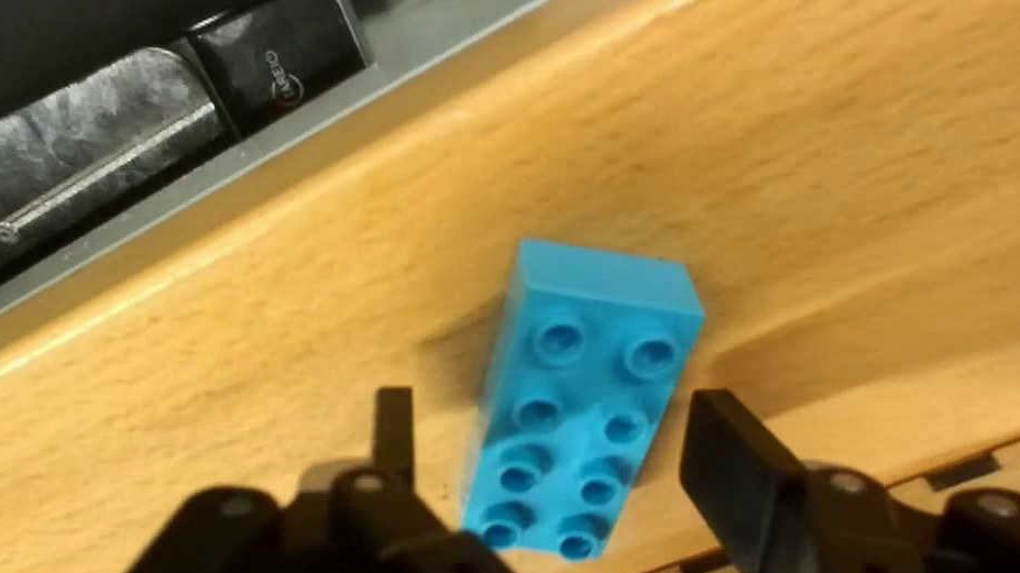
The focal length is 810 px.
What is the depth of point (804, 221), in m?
0.15
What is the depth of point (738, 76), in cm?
13.9
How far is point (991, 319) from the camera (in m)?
0.17
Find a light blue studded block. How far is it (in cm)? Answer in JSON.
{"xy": [584, 408], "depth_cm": 15.9}
